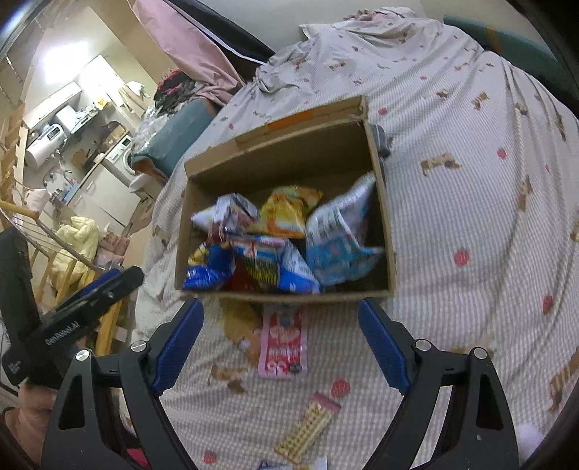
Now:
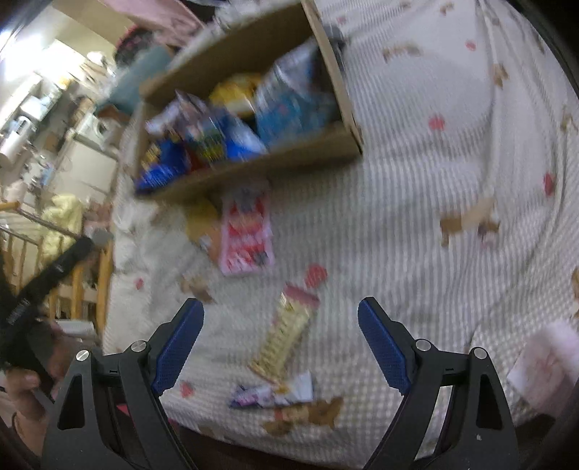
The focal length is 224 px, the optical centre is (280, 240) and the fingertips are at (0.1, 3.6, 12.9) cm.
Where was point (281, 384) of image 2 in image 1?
[300, 463]
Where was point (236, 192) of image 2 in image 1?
[278, 303]
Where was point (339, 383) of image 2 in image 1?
[348, 465]
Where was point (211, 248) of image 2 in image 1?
[249, 350]
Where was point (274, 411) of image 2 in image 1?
out of view
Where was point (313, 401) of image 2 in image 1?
out of view
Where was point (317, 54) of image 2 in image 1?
[373, 190]
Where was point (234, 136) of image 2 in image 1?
[286, 263]
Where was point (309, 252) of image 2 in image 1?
[338, 368]
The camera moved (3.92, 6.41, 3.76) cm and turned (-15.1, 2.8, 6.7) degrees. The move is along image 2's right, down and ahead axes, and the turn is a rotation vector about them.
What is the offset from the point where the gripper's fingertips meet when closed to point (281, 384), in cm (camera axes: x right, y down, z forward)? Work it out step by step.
In image 1: (300, 463)
Lens distortion: too large to triangulate
Depth ≈ 17.3 cm
Right of the camera ≈ 0.1 cm
Down from the camera ≈ 13.1 cm
From the fingertips = (right, down, depth) − fingertips = (0.1, 13.1, 17.3) − (0.1, 3.6, 12.9) = (0.0, 9.5, 4.4) cm
Is that point where the fingertips would close? no
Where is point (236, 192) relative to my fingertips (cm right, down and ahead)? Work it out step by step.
In image 1: (278, 303)
Lens distortion: too large to triangulate
Depth ≈ 26.2 cm
Right of the camera ≈ -5.3 cm
Down from the camera ≈ -5.8 cm
From the fingertips = (right, down, depth) − fingertips = (-5.3, -5.8, 26.2) − (0.1, 3.6, 12.9) = (-5.4, -9.4, 13.3) cm
Is that point where the fingertips would close? no
